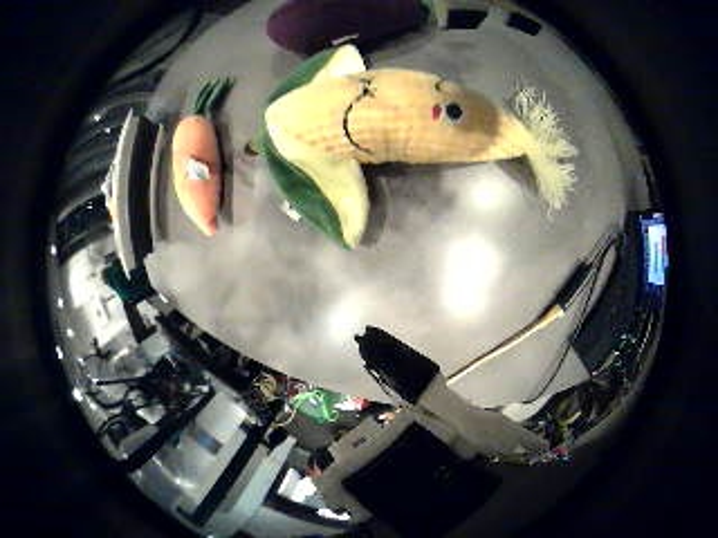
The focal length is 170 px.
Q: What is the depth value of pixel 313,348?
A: 0.213 m
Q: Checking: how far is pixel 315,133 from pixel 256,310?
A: 0.232 m
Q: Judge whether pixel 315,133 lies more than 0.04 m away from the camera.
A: yep
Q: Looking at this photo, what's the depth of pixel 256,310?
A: 0.217 m
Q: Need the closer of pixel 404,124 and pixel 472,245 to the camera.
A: pixel 404,124
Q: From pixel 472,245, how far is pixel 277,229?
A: 0.186 m
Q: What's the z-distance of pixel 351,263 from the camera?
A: 0.157 m
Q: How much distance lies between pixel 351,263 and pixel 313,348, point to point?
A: 0.140 m
